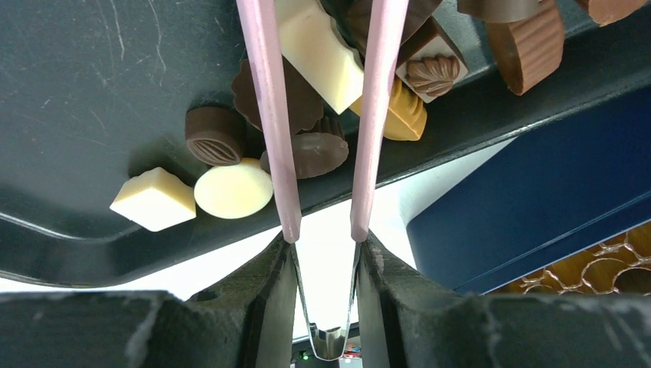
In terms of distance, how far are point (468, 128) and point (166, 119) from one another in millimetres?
119

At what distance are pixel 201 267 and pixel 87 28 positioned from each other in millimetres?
177

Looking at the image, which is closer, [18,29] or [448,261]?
[18,29]

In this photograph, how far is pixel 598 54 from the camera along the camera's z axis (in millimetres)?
116

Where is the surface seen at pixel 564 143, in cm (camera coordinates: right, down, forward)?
(10.0, -1.8, 14.1)

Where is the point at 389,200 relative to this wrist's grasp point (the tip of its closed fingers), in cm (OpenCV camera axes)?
(3.7, -1.0, 4.7)

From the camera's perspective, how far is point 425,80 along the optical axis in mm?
109

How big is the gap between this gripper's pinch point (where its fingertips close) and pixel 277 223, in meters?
0.025

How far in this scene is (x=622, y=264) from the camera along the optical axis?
0.215 meters

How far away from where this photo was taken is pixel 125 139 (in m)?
0.137

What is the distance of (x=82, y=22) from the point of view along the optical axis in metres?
0.100

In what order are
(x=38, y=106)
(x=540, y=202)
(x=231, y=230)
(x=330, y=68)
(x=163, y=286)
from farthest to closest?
1. (x=163, y=286)
2. (x=231, y=230)
3. (x=540, y=202)
4. (x=38, y=106)
5. (x=330, y=68)

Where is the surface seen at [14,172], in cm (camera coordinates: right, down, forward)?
(-14.0, -0.6, 14.6)

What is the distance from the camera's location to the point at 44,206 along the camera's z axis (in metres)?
0.167

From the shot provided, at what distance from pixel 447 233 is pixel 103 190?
18.3cm

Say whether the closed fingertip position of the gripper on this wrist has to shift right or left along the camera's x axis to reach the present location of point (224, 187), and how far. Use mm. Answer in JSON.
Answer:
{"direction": "left", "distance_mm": 45}

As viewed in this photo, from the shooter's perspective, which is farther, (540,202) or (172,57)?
(540,202)

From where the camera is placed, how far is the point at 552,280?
20.9 cm

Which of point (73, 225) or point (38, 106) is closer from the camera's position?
point (38, 106)

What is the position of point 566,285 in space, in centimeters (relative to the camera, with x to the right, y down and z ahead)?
(14.8, 6.3, 20.6)

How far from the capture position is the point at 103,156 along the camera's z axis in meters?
0.144

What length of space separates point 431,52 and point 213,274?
21.9 cm

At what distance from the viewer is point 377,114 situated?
0.295 ft

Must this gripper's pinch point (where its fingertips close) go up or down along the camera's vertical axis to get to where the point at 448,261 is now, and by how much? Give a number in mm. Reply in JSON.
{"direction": "down", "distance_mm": 24}

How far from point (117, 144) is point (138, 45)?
0.168 feet

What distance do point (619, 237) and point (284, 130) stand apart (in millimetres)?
166

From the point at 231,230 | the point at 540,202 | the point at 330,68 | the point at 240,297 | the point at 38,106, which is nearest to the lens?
the point at 240,297
